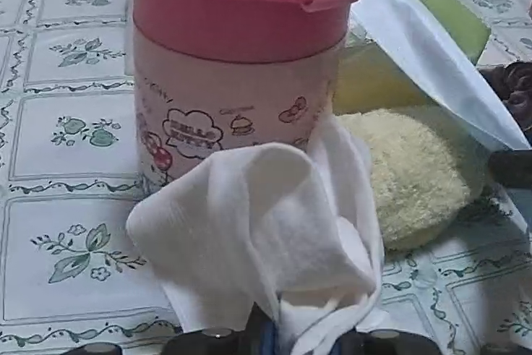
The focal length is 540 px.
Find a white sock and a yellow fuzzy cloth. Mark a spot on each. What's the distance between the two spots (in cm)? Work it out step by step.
White sock: at (279, 220), depth ≈ 13.3 cm
Yellow fuzzy cloth: at (416, 169), depth ≈ 24.0 cm
Gap in the image plane ≈ 5.9 cm
Depth gap = 24.0 - 13.3 = 10.7 cm
Total distance = √(gap in the image plane² + depth gap²) = √(5.9² + 10.7²) = 12.2 cm
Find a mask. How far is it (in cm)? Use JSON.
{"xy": [434, 61], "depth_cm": 24.3}
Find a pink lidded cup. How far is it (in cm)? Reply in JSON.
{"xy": [239, 39], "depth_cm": 16.6}
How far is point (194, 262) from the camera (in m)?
0.144
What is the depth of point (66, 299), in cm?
20.9
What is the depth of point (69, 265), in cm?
22.2
